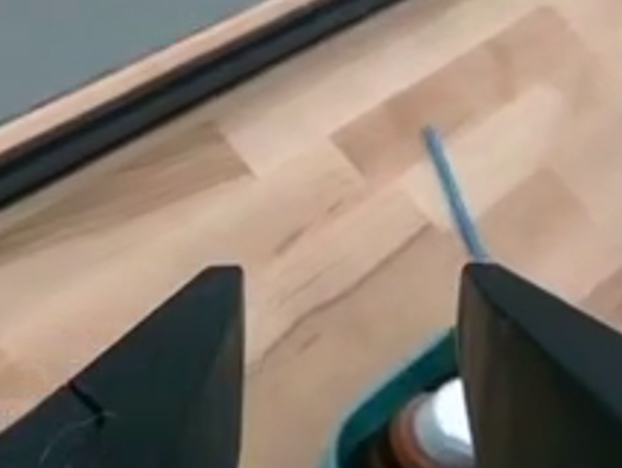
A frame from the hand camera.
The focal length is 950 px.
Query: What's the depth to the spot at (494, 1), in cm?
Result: Approx. 64.4 centimetres
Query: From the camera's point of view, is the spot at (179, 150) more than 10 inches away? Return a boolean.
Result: True
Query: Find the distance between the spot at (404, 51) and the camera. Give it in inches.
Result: Approx. 23.4 inches
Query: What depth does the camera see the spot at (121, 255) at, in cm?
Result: Approx. 46.8 centimetres
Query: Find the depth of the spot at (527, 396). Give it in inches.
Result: Approx. 3.5 inches
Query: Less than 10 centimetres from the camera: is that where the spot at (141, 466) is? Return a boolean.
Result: True
